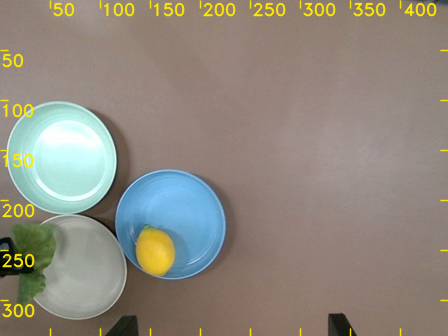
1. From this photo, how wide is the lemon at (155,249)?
About 0.07 m.
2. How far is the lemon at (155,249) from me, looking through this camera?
About 0.53 m.
